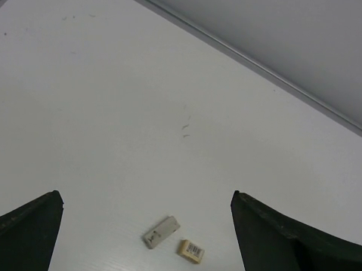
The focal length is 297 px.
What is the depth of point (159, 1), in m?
0.620
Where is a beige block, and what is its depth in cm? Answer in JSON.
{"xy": [192, 251], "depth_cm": 41.9}
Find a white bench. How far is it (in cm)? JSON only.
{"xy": [89, 102], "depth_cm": 46.1}
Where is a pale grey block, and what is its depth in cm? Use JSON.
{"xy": [161, 231], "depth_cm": 41.6}
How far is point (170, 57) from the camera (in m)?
0.558
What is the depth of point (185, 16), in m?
0.632
